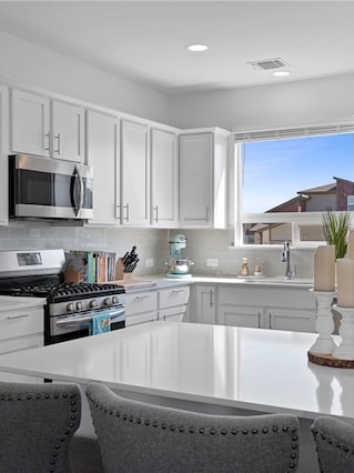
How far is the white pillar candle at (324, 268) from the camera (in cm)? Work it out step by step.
Edge pixels: (324, 245), (324, 292)
Physical size: about 14.3 cm
Size in the image = 292 - 245 = 47 px
Focal length: about 580 px
Depth = focal length * physical size / size in the image = 580 * 14.3 / 47 = 176.5 cm
